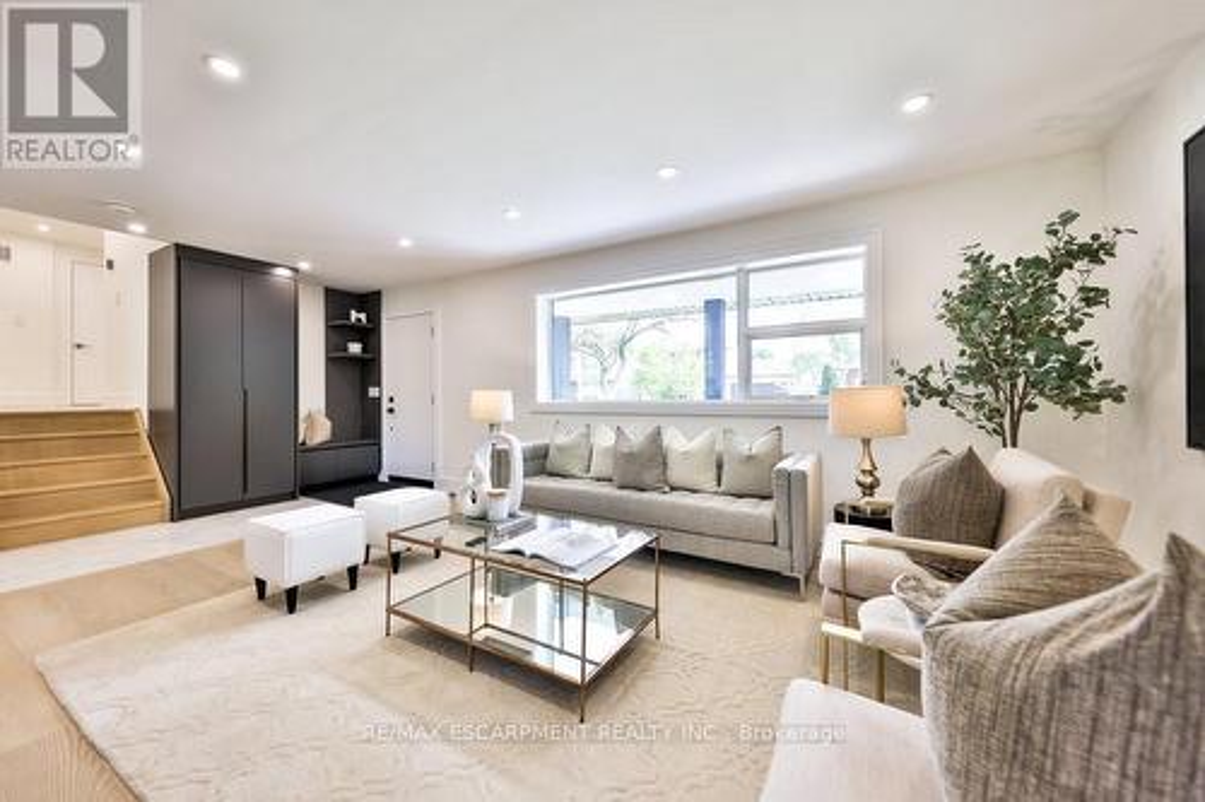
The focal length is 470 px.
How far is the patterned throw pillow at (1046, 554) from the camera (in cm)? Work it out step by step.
Opposite edges: (930, 626), (1080, 507)
Actual size ≈ 31.2 cm
Size in pixels = √((1080 − 930)² + (626 − 507)²) = 191 px
Depth = focal length × actual size / size in pixels = 470 × 31.2 / 191 = 76.8 cm
